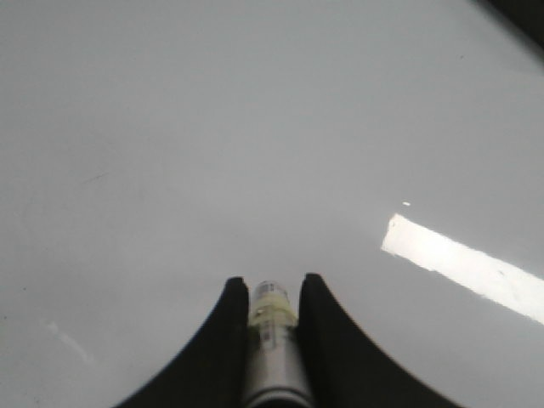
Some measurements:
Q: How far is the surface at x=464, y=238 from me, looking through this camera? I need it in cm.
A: approximately 21.9 cm
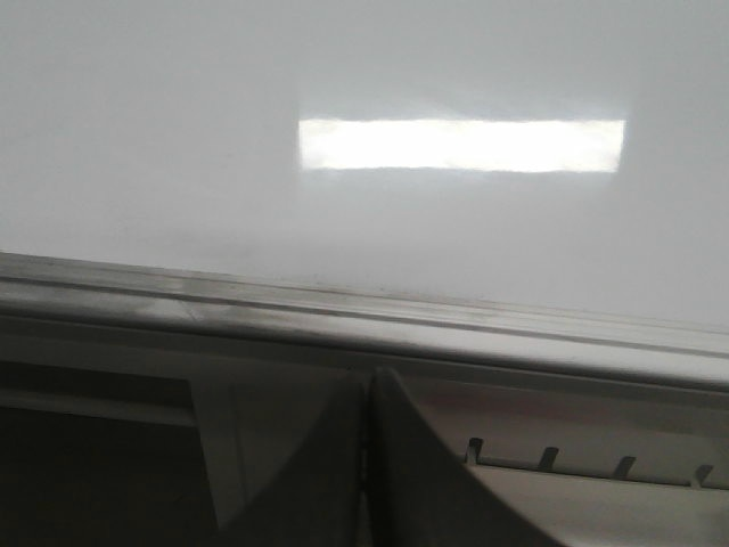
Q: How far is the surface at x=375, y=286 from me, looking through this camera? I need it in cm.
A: approximately 19.9 cm
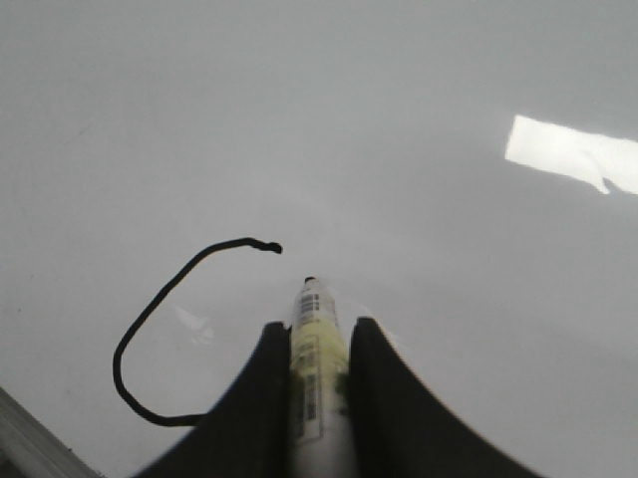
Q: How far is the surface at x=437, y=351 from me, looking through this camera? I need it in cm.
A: approximately 17.7 cm
